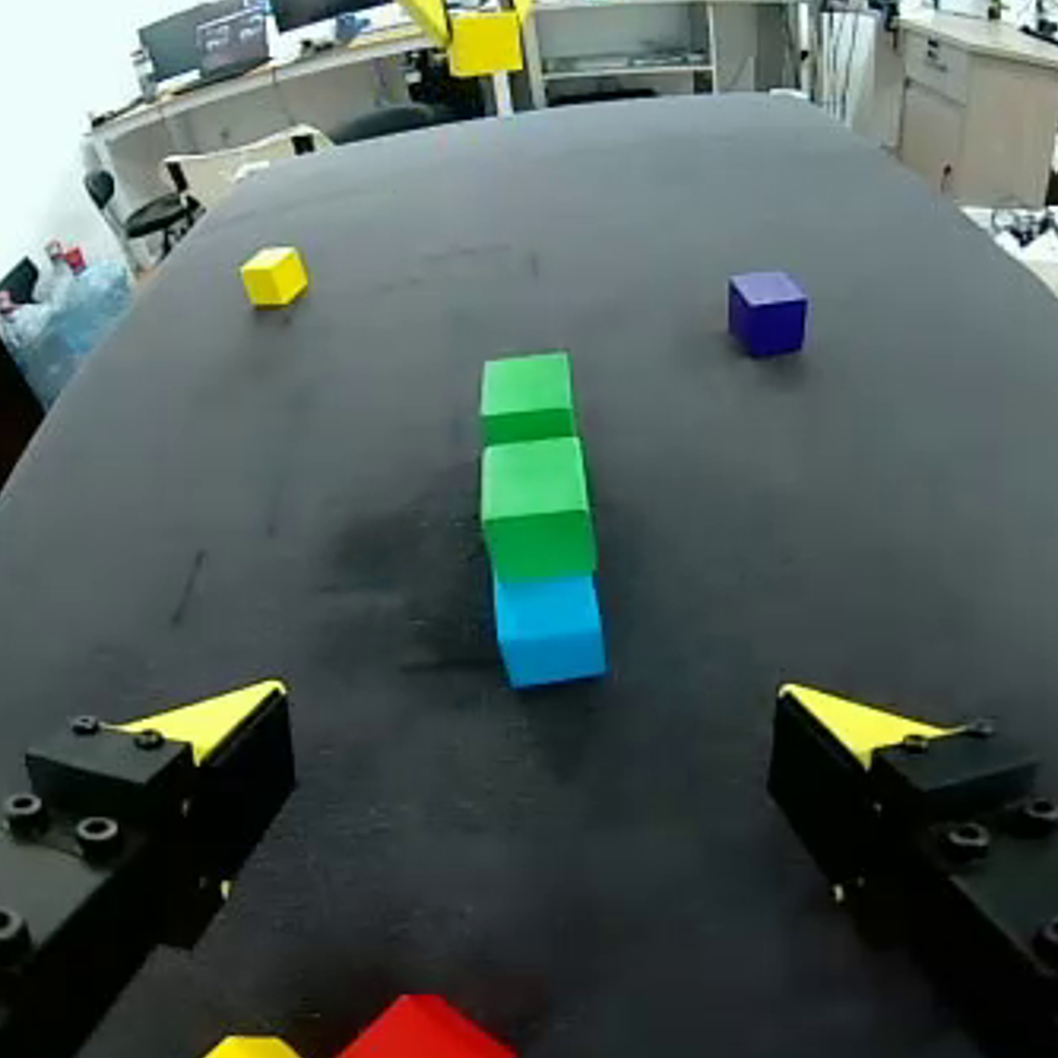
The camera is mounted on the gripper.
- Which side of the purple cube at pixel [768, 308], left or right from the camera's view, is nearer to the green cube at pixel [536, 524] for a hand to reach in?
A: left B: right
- A
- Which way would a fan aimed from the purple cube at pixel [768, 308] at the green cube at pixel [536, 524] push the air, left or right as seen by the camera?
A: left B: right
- A
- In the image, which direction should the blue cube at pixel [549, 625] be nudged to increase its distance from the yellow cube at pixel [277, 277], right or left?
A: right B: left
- A
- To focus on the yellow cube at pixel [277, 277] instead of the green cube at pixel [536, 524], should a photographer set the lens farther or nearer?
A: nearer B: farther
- B
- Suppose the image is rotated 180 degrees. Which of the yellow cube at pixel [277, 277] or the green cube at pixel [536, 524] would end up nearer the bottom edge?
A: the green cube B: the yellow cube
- B
